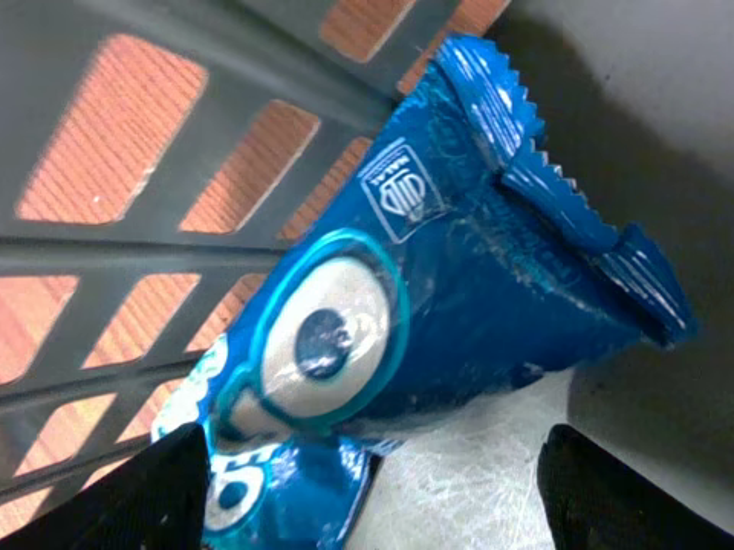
- point <357, 71> distance from viewpoint: 0.074 m.
- point <236, 145> compared to point <393, 521>, nearer: Point <236, 145>.
- point <561, 115> camera distance: 0.102 m.
